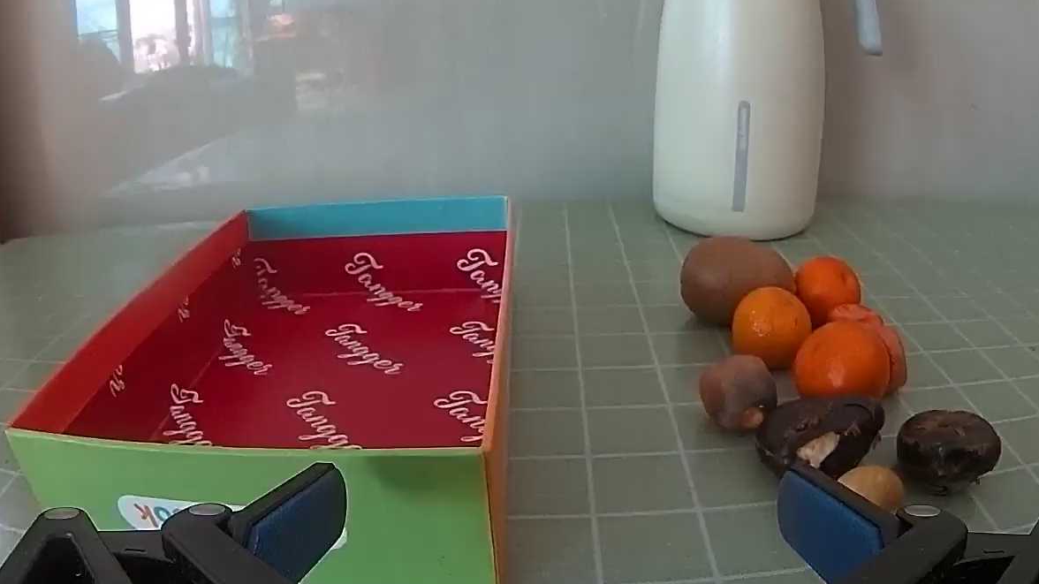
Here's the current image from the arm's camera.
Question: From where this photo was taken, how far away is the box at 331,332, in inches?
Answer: 13.3

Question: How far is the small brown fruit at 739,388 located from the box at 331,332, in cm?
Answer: 21.2

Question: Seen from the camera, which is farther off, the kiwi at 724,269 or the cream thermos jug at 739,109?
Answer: cream thermos jug

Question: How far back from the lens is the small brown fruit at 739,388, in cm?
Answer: 24.8

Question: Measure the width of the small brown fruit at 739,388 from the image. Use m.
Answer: 0.030

